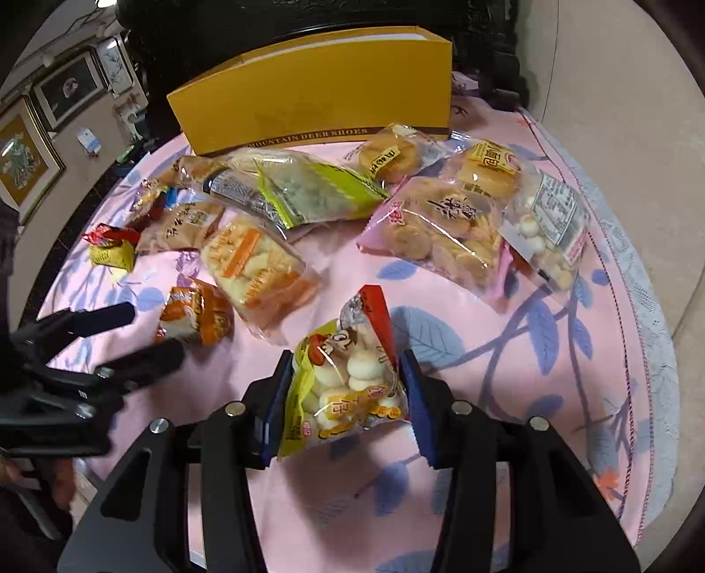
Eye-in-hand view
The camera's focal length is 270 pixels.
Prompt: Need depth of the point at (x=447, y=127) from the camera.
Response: ~9.5 in

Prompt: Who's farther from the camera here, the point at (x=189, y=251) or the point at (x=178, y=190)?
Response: The point at (x=178, y=190)

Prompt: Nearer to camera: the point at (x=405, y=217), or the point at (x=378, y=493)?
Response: The point at (x=378, y=493)

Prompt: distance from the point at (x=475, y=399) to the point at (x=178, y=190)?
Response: ~14.8 in

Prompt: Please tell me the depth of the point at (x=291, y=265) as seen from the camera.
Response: ~6.0 in

